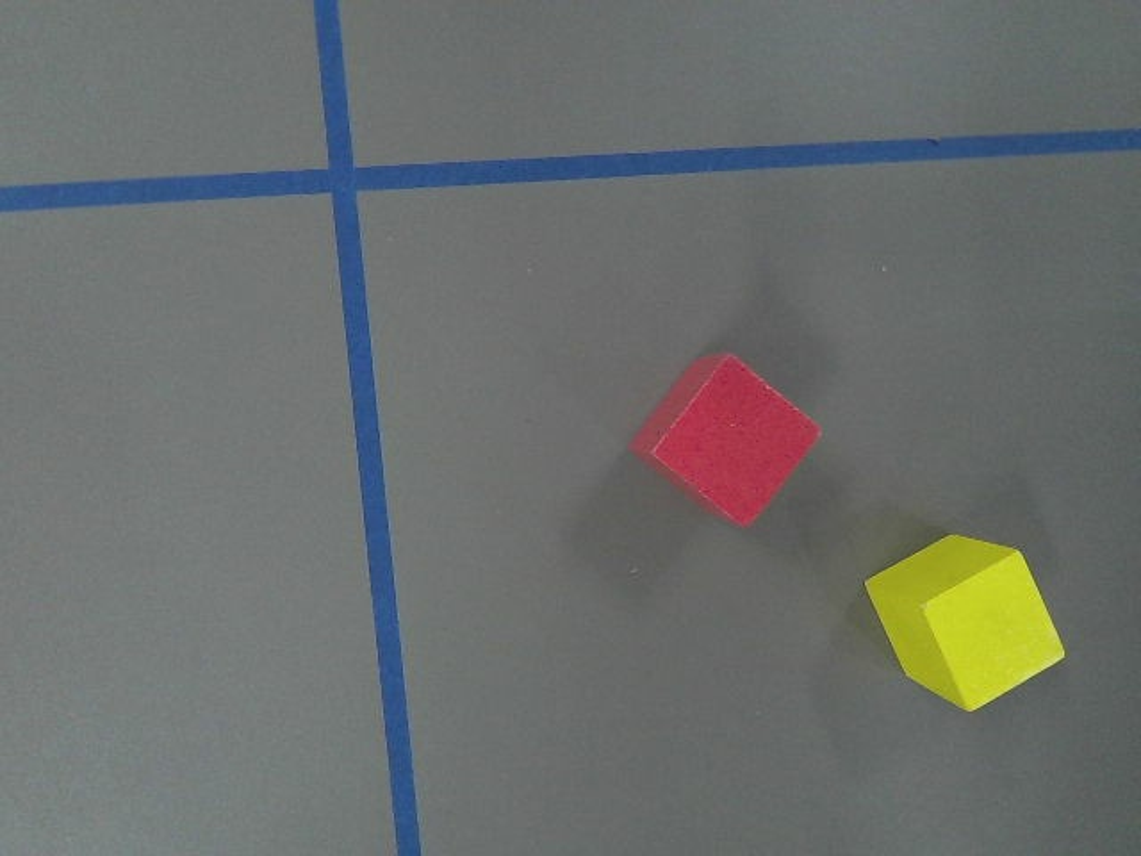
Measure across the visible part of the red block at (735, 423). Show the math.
Actual size ≈ 5.2 cm
Endpoints: (686, 489), (766, 384)
Apparent size = √((766 - 686)² + (489 - 384)²) = 132 px
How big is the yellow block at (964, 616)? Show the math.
Actual size ≈ 6.9 cm
Endpoints: (929, 546), (1003, 693)
Apparent size = √((1003 - 929)² + (693 - 546)²) = 165 px
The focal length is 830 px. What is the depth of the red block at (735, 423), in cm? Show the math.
Depth = focal length · actual size / apparent size = 830 · 5.2 / 132 = 32.7 cm
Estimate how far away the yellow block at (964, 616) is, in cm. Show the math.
Depth = focal length · actual size / apparent size = 830 · 6.9 / 165 = 34.7 cm
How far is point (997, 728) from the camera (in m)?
0.397
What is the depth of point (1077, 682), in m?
0.402
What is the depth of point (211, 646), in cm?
34.8
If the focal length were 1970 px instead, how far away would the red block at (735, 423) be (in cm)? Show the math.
Depth = focal length · actual size / apparent size = 1970 · 5.2 / 132 = 77.6 cm
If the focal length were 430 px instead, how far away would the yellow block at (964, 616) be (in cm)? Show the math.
Depth = focal length · actual size / apparent size = 430 · 6.9 / 165 = 18.0 cm
